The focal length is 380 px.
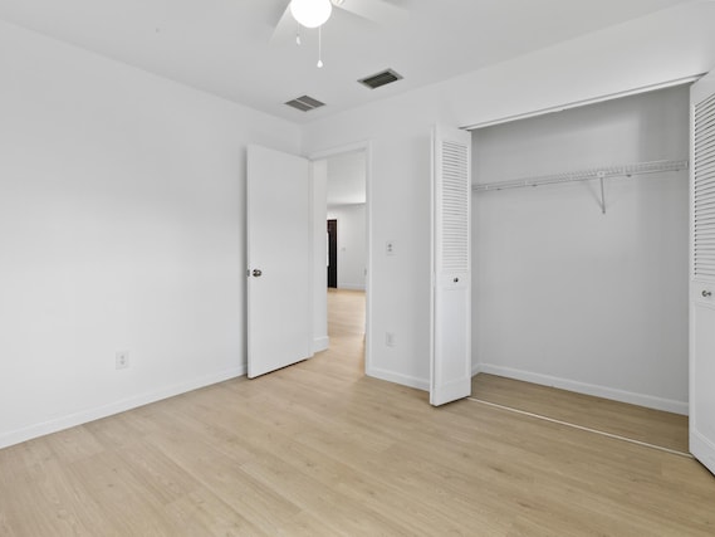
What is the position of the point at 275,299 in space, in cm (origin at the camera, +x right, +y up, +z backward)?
(-79, -30, -370)

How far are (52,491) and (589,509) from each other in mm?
2560

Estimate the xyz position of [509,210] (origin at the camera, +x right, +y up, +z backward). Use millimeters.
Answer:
(1380, 527, -3549)

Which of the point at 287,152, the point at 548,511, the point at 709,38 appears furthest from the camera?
the point at 287,152

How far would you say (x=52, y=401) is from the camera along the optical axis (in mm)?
2432

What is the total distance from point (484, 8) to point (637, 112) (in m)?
1.53

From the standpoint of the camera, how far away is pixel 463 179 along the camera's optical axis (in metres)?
3.04

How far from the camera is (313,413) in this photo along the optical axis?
9.12 ft

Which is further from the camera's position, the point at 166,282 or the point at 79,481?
the point at 166,282

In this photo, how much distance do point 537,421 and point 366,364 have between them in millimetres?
1512

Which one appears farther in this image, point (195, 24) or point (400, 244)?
point (400, 244)

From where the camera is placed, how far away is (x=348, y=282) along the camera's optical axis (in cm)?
1149

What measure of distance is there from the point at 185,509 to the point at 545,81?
3.33 meters

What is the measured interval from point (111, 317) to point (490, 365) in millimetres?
3236

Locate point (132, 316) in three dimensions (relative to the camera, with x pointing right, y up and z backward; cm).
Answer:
(-169, -36, -284)

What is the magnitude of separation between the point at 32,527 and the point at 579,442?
286 centimetres

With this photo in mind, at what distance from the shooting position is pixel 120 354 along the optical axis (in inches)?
109

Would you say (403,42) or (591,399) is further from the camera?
(591,399)

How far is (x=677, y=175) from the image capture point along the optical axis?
2.77m

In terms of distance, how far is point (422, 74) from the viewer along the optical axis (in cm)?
302

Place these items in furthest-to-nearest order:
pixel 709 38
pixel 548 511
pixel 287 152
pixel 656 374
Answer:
pixel 287 152 → pixel 656 374 → pixel 709 38 → pixel 548 511

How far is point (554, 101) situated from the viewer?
8.83ft

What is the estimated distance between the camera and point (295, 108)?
3.68 m
